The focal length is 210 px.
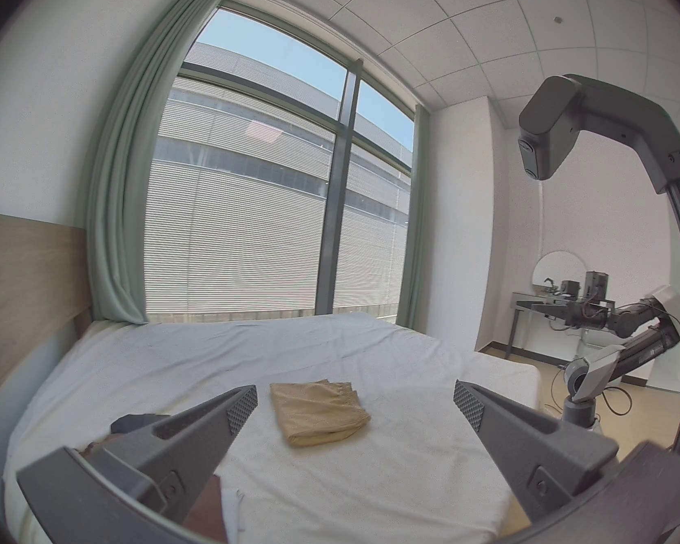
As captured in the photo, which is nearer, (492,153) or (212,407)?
(212,407)

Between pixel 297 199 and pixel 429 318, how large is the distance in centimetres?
178.4

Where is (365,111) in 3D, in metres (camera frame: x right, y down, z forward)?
(0.255, -1.727, 1.949)

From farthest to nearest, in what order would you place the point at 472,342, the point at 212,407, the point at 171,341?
1. the point at 472,342
2. the point at 171,341
3. the point at 212,407

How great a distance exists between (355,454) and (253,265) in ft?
4.28

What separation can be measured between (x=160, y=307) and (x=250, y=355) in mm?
740

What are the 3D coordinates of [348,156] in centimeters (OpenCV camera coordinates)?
(6.2, -100.0, 169.8)

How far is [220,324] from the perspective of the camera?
1147mm

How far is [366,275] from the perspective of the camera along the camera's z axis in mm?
2059

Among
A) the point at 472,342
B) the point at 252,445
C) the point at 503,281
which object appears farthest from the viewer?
the point at 503,281

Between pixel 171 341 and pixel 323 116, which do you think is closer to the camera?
pixel 171 341

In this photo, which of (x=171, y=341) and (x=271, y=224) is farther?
(x=271, y=224)

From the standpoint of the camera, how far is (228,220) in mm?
1296

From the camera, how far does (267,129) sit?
1.38 metres

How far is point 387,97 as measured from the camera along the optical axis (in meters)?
2.10

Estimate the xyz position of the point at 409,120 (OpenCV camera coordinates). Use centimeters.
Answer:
(90.6, -204.9, 239.8)

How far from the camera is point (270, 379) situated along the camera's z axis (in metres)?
0.67

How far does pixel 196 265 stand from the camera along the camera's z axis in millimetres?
1180

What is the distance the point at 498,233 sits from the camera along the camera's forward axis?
185.5 cm

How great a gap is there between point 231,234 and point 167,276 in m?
0.49

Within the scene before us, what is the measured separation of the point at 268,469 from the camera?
323 millimetres

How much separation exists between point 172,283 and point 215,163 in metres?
0.81

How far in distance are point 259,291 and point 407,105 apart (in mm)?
2859
